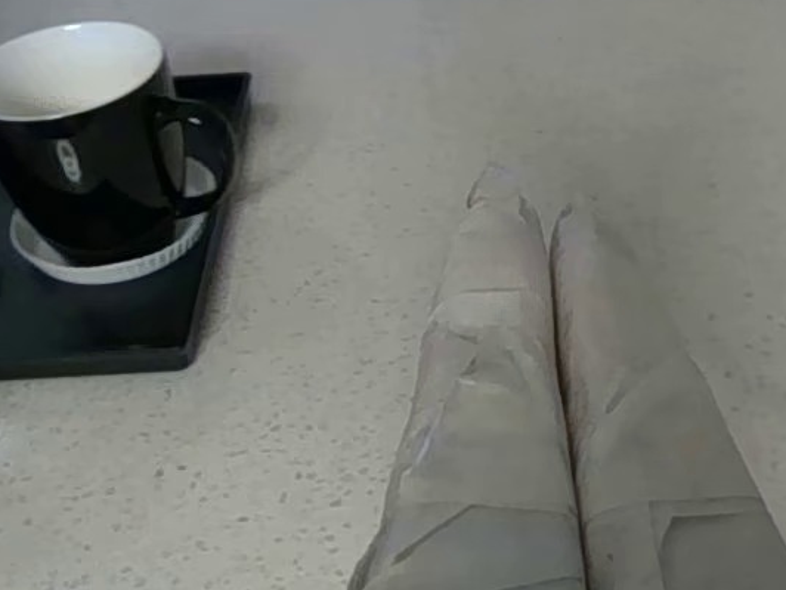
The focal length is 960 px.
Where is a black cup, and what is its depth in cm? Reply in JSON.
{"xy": [81, 117], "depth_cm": 39.5}
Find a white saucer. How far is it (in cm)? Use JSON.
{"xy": [28, 243], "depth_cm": 44.9}
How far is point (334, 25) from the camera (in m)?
0.61
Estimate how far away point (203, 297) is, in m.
0.43
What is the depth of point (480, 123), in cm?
53.1
